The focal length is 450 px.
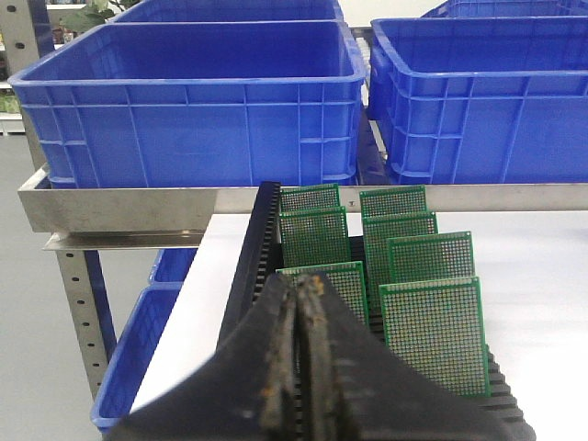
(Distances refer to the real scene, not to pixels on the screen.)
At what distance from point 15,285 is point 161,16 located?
57.56 inches

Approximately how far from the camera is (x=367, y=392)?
6.6cm

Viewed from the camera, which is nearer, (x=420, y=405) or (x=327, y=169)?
(x=420, y=405)

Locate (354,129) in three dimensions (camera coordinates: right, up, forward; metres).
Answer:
(0.076, 0.090, 0.574)

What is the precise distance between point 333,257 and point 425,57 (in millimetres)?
547

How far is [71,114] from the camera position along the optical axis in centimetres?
54.7

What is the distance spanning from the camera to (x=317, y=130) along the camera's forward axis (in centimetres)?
55.7

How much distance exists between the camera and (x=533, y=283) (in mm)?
447

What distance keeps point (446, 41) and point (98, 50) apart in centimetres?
59.0

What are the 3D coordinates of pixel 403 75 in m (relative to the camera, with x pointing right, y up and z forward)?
(0.129, 0.147, 0.535)

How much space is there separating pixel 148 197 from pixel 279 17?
25.86 inches

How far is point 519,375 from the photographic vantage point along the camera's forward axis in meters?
0.342

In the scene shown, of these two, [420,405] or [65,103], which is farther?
[65,103]

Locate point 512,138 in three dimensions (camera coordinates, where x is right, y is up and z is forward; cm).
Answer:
(26.9, 7.6, 56.1)

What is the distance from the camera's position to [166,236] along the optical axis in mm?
639

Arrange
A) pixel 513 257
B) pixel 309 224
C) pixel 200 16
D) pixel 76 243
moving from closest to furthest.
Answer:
pixel 309 224 → pixel 513 257 → pixel 76 243 → pixel 200 16

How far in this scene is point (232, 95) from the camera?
0.533m

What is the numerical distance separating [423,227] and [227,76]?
1.864 feet

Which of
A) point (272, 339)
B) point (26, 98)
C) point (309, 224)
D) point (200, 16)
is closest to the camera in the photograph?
point (272, 339)

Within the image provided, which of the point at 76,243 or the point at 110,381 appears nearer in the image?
the point at 76,243

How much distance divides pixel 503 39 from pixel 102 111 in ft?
2.183

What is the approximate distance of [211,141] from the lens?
1.868ft

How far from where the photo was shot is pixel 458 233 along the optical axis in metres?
0.329
